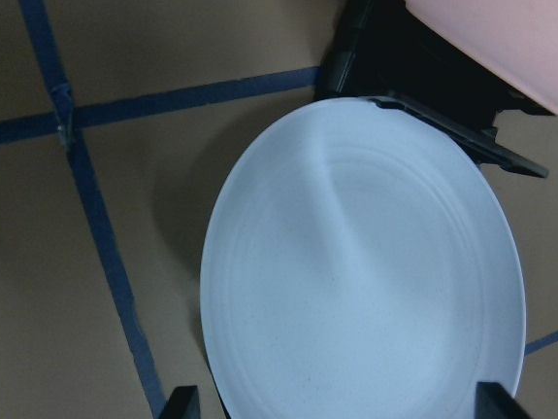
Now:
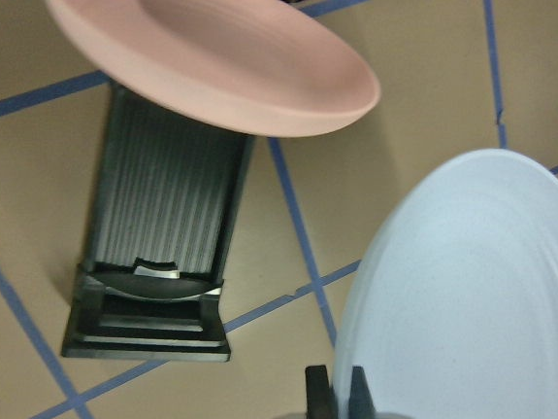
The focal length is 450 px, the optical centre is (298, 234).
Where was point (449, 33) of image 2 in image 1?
out of view
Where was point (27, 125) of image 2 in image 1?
[214, 125]
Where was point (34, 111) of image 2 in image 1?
[226, 107]
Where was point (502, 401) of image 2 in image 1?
out of view
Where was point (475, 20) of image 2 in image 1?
out of view
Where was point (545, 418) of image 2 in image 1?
out of view
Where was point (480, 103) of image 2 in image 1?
out of view
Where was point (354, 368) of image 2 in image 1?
on the gripper
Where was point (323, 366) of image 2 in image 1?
on the gripper
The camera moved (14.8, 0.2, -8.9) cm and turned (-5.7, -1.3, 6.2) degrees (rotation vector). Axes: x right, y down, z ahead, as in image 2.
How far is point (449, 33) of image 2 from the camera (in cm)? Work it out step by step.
In image 1: out of view, so can't triangulate
Estimated depth ≈ 42.4 cm
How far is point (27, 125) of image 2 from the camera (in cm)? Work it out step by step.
In image 1: (214, 125)
Lens distortion: small
With the camera's turn undone = (214, 125) rotated by (5.7, 1.3, -6.2) degrees = (208, 86)
Shift in x = 208 − 27 = 181 px
Pixels from centre = 208 − 298 = -90 px
Depth = (focal length × move right − pixels from centre × move ahead) ÷ shift = (450 × 14.8 − (-90) × (-8.9)) ÷ 181 = (6660 − 801) ÷ 181 = 5859 ÷ 181 = 32.4 cm
